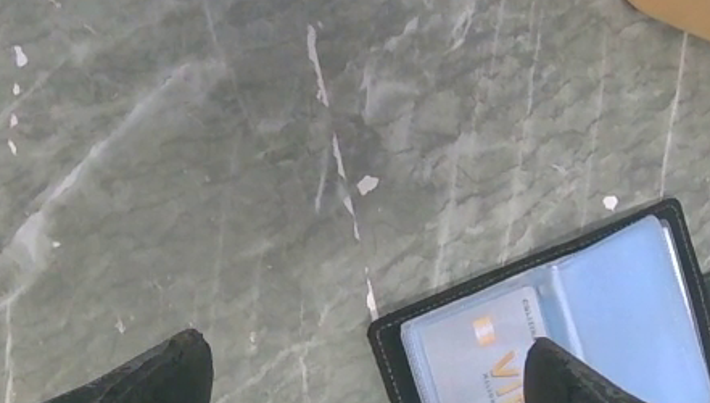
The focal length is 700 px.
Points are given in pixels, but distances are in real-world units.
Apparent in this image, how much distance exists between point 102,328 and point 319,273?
8.1 cm

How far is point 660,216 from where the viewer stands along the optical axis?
0.307 metres

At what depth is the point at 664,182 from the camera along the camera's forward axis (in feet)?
1.026

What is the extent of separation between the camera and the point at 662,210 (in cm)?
30.7

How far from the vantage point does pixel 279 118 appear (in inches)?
10.55

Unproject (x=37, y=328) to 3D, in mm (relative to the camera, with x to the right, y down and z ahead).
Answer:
(-109, 44, 242)

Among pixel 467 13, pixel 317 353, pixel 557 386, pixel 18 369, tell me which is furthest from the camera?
pixel 467 13

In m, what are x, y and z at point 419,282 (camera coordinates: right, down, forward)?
(0.026, 0.033, 0.280)

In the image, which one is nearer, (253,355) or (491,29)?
(253,355)

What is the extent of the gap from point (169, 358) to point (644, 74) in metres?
0.264

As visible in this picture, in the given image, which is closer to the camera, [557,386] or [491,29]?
[557,386]

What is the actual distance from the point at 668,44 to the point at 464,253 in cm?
13.9

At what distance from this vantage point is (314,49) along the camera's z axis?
0.894 ft

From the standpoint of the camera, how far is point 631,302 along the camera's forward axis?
11.57 inches

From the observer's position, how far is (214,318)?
10.16 inches

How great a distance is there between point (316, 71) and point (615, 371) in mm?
178

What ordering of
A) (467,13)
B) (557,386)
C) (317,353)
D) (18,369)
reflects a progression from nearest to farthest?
(557,386) → (18,369) → (317,353) → (467,13)

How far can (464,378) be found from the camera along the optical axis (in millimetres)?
271

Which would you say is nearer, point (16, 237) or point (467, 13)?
point (16, 237)

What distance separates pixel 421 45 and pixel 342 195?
6.9 cm

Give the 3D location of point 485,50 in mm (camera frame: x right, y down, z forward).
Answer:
(54, -62, 292)

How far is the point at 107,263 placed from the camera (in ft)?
0.818

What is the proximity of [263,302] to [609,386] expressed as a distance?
17.4 centimetres
